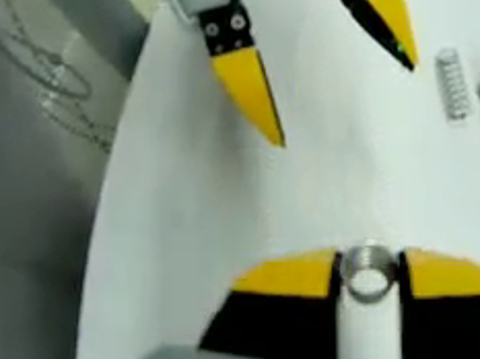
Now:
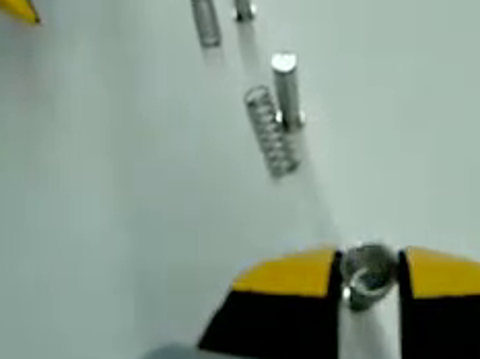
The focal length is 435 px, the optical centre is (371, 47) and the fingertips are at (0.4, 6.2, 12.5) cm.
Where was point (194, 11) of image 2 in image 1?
[438, 76]
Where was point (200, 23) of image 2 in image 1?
[443, 89]
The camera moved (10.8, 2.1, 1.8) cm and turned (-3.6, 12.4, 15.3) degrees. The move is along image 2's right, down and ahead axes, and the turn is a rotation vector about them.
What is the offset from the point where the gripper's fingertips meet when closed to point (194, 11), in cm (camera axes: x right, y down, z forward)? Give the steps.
In image 1: (438, 76)
Lens distortion: too large to triangulate
Estimated depth: about 28.3 cm
Right of the camera: about -12.3 cm
Down from the camera: about -2.5 cm
From the fingertips = (right, down, depth) - fingertips = (-12.3, -2.5, 28.3) - (0.4, 6.2, 12.5) = (-12.7, -8.7, 15.8) cm
Between the fingers? no
